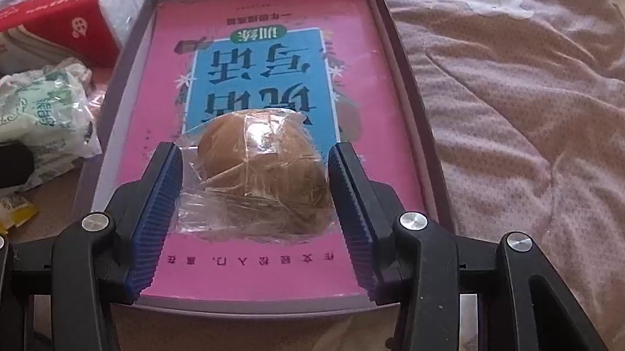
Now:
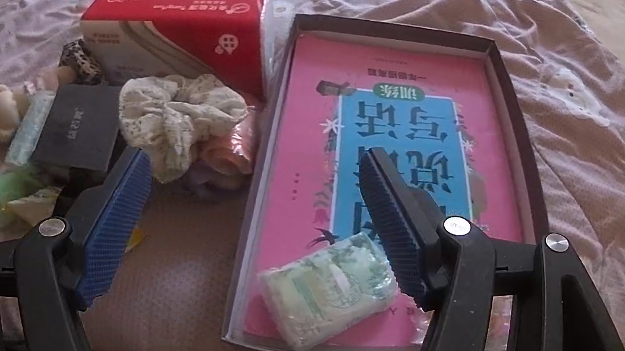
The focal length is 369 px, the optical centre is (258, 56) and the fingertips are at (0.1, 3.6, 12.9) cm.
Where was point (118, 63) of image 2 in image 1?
[12, 69]
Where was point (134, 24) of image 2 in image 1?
[12, 31]
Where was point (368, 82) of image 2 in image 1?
[226, 32]
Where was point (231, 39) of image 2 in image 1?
[80, 21]
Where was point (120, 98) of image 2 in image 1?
out of view
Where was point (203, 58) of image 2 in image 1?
[67, 45]
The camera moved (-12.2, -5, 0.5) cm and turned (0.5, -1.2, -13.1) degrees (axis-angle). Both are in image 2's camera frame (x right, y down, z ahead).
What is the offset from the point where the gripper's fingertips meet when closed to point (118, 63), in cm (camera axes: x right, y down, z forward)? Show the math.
Same point in image 1: (12, 69)
Lens distortion: too large to triangulate
Estimated depth ≈ 34.1 cm
Right of the camera ≈ -13.7 cm
Down from the camera ≈ 0.7 cm
From the fingertips = (right, down, depth) - fingertips = (-13.7, 0.7, 34.1) - (0.1, 3.6, 12.9) = (-13.8, -2.9, 21.2) cm
Between the fingers? no
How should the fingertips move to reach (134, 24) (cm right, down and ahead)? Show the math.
Same point in image 1: (12, 31)
Lens distortion: too large to triangulate
Estimated depth ≈ 31.5 cm
Right of the camera ≈ -11.1 cm
Down from the camera ≈ -2.8 cm
From the fingertips = (right, down, depth) - fingertips = (-11.1, -2.8, 31.5) - (0.1, 3.6, 12.9) = (-11.2, -6.4, 18.6) cm
Between the fingers? no
